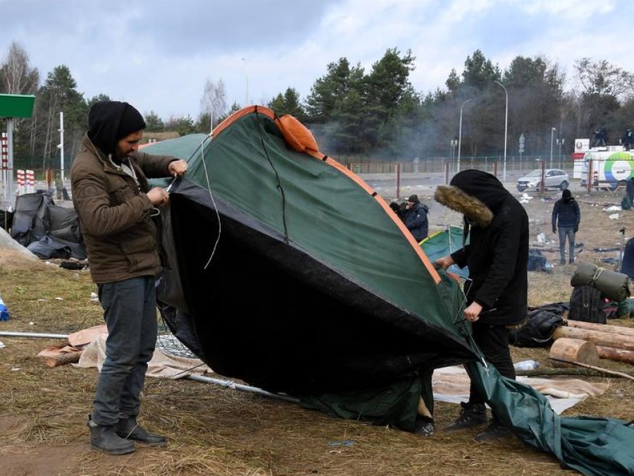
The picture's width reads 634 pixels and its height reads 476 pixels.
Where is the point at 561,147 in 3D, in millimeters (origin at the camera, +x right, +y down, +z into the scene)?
(17167, -6337, 52273)

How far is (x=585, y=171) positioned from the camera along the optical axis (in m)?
32.3

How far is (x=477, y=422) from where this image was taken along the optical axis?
4876 millimetres

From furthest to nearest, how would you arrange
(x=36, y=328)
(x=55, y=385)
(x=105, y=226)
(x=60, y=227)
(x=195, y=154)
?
1. (x=60, y=227)
2. (x=36, y=328)
3. (x=55, y=385)
4. (x=195, y=154)
5. (x=105, y=226)

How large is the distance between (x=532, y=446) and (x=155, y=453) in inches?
87.2

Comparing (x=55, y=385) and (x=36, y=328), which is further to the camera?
(x=36, y=328)

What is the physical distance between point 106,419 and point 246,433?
1094 millimetres

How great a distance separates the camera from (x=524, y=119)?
51157mm

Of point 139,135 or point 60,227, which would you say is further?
point 60,227

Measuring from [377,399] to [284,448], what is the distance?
87 cm

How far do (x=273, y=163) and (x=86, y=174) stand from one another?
1322 millimetres

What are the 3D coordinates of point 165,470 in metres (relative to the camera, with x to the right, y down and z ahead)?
(-0.73, 1.12, 3.49)

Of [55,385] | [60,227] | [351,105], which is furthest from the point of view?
[351,105]

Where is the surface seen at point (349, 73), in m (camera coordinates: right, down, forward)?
(2.02, -10.40, 46.44)

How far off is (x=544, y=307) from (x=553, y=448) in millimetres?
4664

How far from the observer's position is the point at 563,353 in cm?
659

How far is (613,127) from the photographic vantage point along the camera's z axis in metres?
55.6

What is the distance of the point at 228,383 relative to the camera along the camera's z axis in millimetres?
5621

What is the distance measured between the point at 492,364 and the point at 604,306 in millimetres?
4754

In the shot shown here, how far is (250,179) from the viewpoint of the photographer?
4329mm

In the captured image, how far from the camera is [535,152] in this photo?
2046 inches

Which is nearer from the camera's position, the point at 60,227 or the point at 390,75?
the point at 60,227

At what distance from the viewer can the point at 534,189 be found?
32.2 metres
